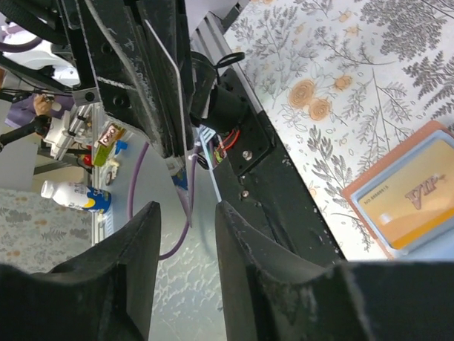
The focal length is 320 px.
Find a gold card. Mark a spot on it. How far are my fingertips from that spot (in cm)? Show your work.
Where the fingertips would meet: at (187, 206), depth ≈ 14.9 cm
Gold card: at (438, 184), depth ≈ 25.7 cm
Forward = object depth − fingertip depth = 25.7 − 14.9 = 10.8 cm
Right of the fingertips ≈ 20.3 cm
Down from the fingertips ≈ -0.4 cm
Total distance = √(forward² + right² + down²) = √(10.8² + 20.3² + (-0.4)²) = 23.0 cm
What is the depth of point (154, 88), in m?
0.141
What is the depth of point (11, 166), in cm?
230.1
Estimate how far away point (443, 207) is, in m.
0.251
